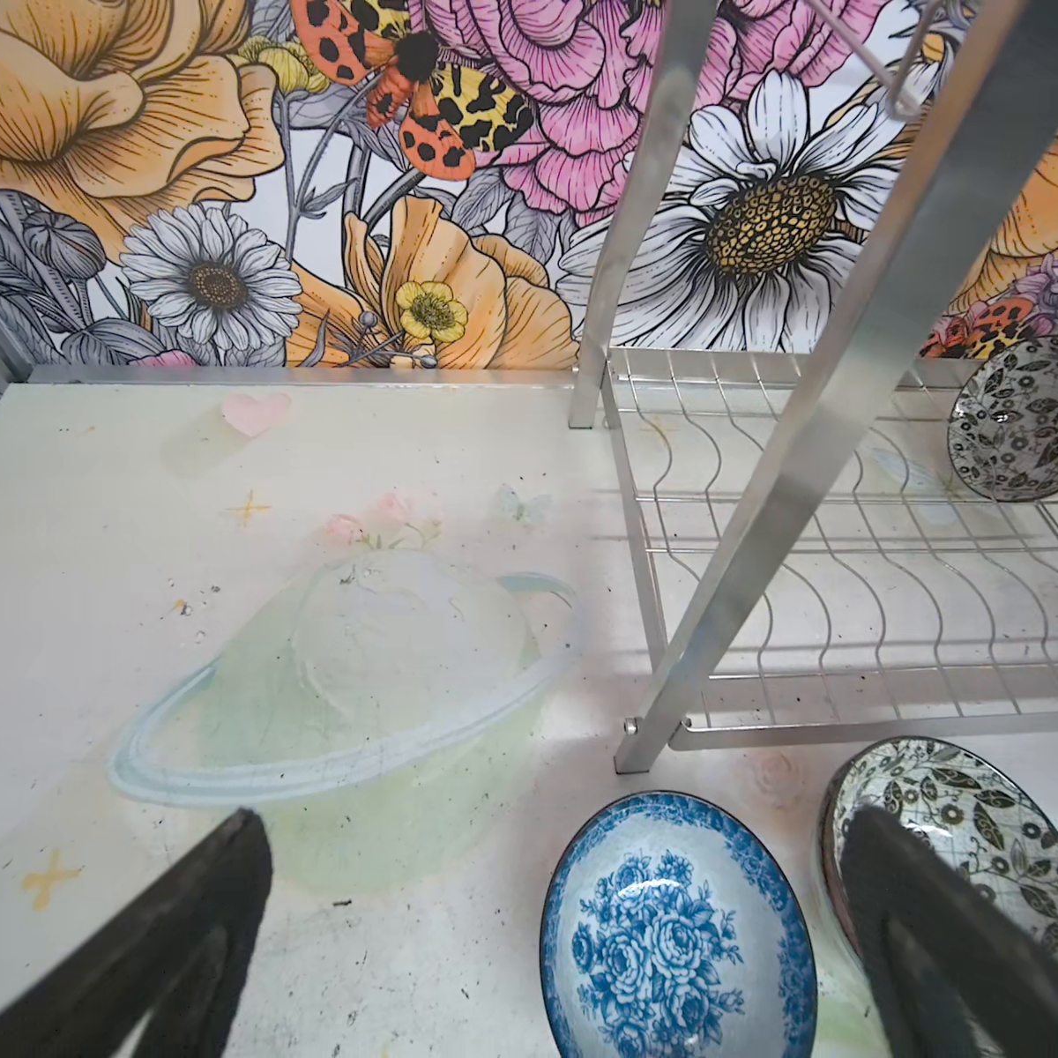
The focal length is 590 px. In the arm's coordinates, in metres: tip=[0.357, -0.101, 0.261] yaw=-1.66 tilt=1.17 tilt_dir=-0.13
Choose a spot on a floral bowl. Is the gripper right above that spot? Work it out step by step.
Floral bowl: pixel (679, 967)
Where the gripper would land: (503, 986)
Offset right in the picture ≈ 0.085 m
Offset up in the picture ≈ 0.006 m
Picture right, in the arm's axes = (cos(yaw), sin(yaw)) = (cos(-1.66), sin(-1.66)) = (-0.089, -0.996)
Picture up, in the arm's axes = (-sin(yaw), cos(yaw)) = (0.996, -0.089)
Move = offset right × picture right + offset up × picture up = 0.085 × (-0.089, -0.996) + 0.006 × (0.996, -0.089) = (-0.002, -0.085) m
Goal = tip + move = (0.357, -0.101) + (-0.002, -0.085) = (0.355, -0.186) m
Length of the move = √((-0.002)² + (-0.085)²) = 0.085 m
Lined up (within 0.02 m)? 0.085 ≥ 0.02, so no
